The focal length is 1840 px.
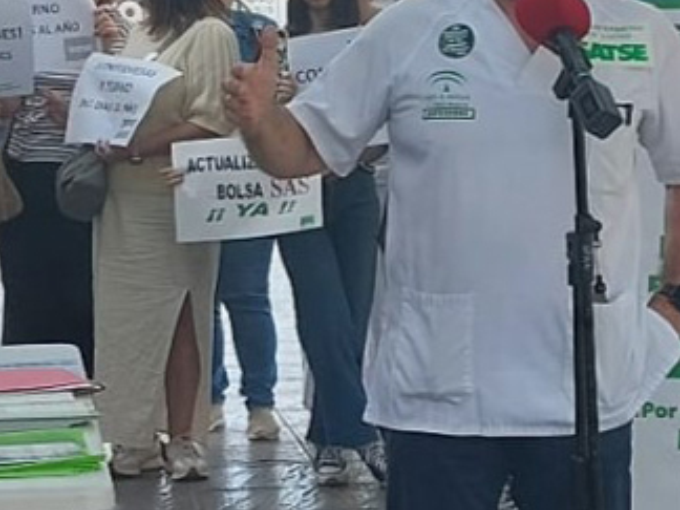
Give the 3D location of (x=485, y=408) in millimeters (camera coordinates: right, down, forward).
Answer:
(249, 263, 3210)

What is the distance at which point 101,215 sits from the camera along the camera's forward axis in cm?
667

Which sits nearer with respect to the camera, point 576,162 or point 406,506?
point 576,162

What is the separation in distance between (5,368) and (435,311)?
1174mm

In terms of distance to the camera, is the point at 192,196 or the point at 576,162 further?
the point at 192,196

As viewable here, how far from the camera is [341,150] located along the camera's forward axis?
3.41 m

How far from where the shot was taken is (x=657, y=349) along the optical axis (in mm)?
3460

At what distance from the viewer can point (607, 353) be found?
328 centimetres

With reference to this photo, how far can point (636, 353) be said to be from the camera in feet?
11.1

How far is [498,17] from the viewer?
10.6 ft

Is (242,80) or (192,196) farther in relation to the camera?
(192,196)

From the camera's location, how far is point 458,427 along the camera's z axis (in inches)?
127

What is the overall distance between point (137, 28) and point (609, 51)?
141 inches

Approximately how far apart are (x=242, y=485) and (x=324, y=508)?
48 cm

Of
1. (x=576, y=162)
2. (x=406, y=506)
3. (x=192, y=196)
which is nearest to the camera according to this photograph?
(x=576, y=162)

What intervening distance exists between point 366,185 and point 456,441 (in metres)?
3.56

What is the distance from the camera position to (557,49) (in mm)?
2831

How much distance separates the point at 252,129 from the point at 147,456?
3810mm

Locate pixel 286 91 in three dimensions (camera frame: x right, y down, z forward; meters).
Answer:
(-0.18, -0.56, 6.25)

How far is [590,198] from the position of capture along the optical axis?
128 inches

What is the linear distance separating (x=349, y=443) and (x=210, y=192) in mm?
1137

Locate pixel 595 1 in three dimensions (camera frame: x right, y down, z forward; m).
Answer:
(0.46, -0.46, 3.36)

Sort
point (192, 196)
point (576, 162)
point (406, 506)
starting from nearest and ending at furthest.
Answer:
point (576, 162) < point (406, 506) < point (192, 196)
